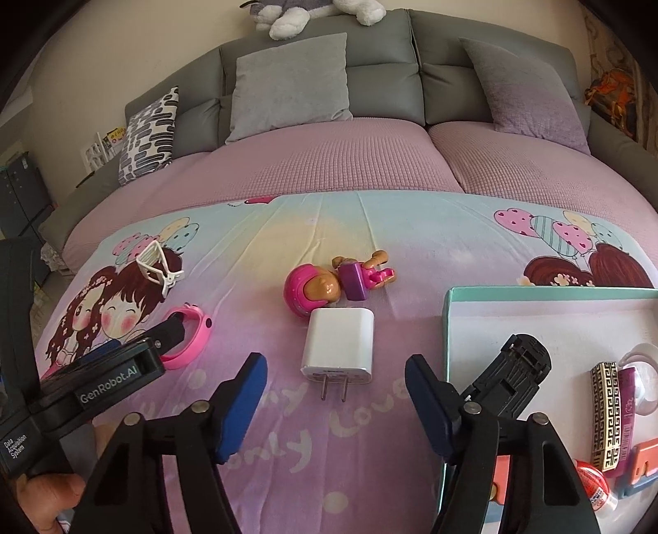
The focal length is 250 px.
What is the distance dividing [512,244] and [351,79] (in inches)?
30.38

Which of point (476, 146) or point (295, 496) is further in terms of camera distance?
point (476, 146)

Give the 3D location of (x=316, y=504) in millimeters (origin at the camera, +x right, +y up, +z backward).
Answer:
(-10, -120, -104)

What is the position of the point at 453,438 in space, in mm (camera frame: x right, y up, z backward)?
(38, -46, -63)

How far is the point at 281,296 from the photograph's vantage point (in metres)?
0.207

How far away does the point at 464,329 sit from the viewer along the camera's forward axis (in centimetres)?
15.5

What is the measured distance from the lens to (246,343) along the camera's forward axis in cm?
18.2

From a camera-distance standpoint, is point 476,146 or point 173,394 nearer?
point 173,394

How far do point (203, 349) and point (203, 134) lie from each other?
102.7 cm

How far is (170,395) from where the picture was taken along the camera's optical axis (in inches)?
6.25

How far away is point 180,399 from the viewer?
156 mm

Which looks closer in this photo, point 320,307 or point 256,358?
point 256,358

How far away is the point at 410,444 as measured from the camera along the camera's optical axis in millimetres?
120

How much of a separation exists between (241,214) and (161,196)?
1.273 feet

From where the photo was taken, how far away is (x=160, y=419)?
66 mm

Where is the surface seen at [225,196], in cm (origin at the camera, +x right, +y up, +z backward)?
(-19.3, 16.7, -39.9)

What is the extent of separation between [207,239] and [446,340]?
285 mm

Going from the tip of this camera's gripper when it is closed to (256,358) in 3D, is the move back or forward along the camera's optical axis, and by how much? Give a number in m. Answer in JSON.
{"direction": "back", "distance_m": 0.024}

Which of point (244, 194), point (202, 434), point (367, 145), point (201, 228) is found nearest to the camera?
point (202, 434)

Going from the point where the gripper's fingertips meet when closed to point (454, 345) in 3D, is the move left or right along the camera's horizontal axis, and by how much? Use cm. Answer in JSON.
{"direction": "right", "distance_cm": 7.8}

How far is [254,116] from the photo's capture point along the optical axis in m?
0.607

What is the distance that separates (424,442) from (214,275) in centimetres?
23.2

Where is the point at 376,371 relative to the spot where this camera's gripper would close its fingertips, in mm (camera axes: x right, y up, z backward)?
(26, -16, -25)

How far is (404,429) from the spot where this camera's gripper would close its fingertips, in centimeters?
6.0

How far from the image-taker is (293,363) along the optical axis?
0.168 metres

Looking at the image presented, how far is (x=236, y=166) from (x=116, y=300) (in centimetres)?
37.8

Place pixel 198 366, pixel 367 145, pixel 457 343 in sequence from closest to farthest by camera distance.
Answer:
pixel 457 343 < pixel 198 366 < pixel 367 145
